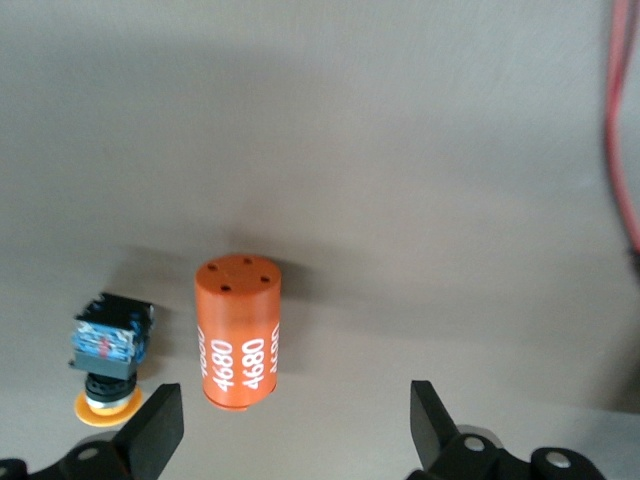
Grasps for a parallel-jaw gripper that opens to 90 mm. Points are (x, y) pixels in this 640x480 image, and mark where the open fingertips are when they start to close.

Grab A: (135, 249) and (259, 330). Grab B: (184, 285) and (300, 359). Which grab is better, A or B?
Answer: B

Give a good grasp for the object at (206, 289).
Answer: [[191, 319], [297, 325]]

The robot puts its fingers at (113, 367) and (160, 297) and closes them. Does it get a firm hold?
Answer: Yes

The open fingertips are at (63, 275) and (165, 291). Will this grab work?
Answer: No

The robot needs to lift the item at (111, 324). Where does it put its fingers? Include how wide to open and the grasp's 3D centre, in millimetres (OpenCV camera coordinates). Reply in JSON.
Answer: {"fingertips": [[84, 283], [157, 365]], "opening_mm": 71, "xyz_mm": [-126, 52, 244]}

